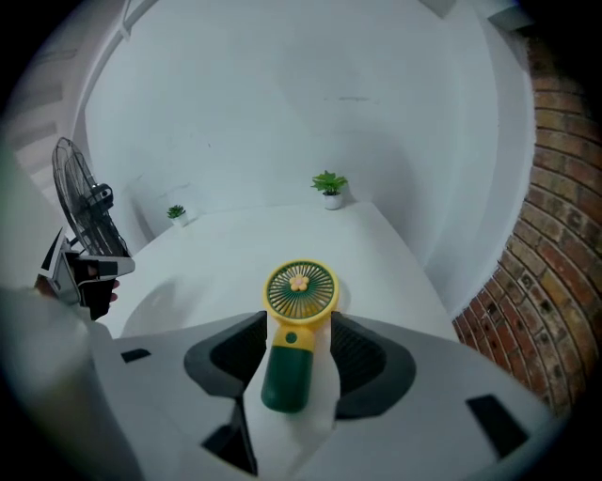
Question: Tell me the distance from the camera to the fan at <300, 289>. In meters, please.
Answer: 0.119

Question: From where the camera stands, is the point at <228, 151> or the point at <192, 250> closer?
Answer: point at <192, 250>

